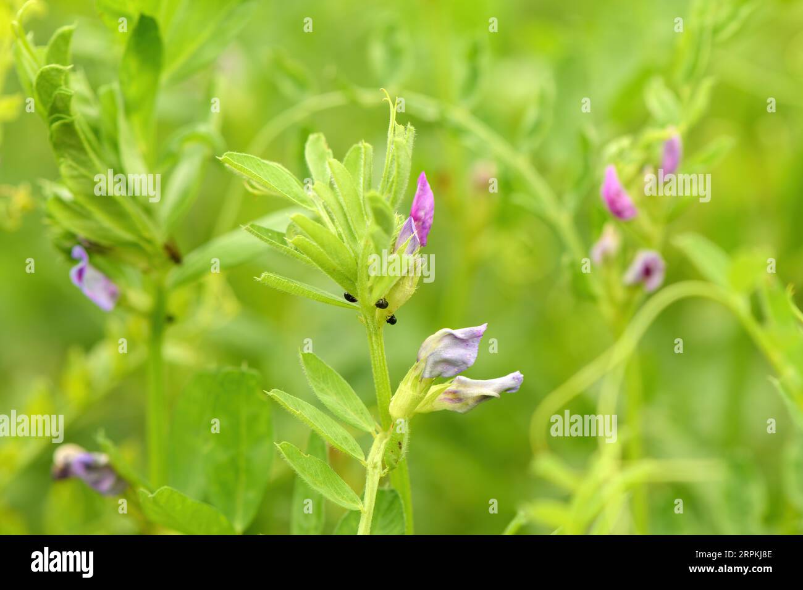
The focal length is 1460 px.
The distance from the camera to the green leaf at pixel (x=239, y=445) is 27.7 centimeters.
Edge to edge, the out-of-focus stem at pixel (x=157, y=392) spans 0.3 centimeters.
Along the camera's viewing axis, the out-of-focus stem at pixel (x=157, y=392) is 29.1 centimeters out.
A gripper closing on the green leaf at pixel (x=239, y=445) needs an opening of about 1.2 centimeters.
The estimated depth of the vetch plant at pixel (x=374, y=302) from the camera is 23.3 centimeters.
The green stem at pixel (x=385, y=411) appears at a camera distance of 23.8 centimeters.
